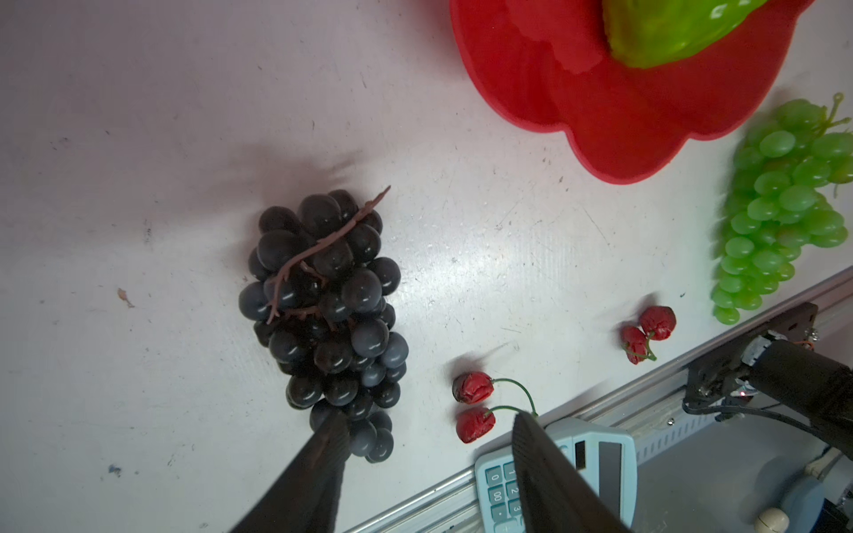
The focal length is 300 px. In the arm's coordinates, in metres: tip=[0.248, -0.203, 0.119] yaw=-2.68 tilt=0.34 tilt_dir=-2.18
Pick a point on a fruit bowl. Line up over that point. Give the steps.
Fruit bowl: pixel (546, 74)
Going straight down, the gripper lands at: (390, 338)
Gap right in the image ~ 0.106 m
Gap up in the image ~ 0.123 m
Image right, in the arm's axes = (cos(yaw), sin(yaw)) = (cos(-2.68), sin(-2.68)) = (-0.895, -0.445)
Image up, in the arm's axes = (-sin(yaw), cos(yaw)) = (0.445, -0.895)
Move = gap right * image right + gap up * image up = 0.106 * (-0.895, -0.445) + 0.123 * (0.445, -0.895) = (-0.040, -0.157) m
New position = tip + move = (0.248, -0.203) + (-0.040, -0.157) = (0.208, -0.360) m
Length of the move = sqrt((-0.040)**2 + (-0.157)**2) = 0.162 m
Lined up already (within 0.02 m)? 0.162 >= 0.02, so no
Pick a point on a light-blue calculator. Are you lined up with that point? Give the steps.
Light-blue calculator: pixel (596, 448)
Going straight down, the gripper lands at: (390, 338)
Gap right in the image ~ 0.194 m
Gap up in the image ~ -0.161 m
Image right, in the arm's axes = (cos(yaw), sin(yaw)) = (cos(-2.68), sin(-2.68)) = (-0.895, -0.445)
Image up, in the arm's axes = (-sin(yaw), cos(yaw)) = (0.445, -0.895)
Move = gap right * image right + gap up * image up = 0.194 * (-0.895, -0.445) + (-0.161) * (0.445, -0.895) = (-0.245, 0.058) m
New position = tip + move = (0.248, -0.203) + (-0.245, 0.058) = (0.003, -0.145) m
Length of the move = sqrt((-0.245)**2 + 0.058**2) = 0.252 m
Lined up (within 0.02 m)? 0.252 >= 0.02, so no
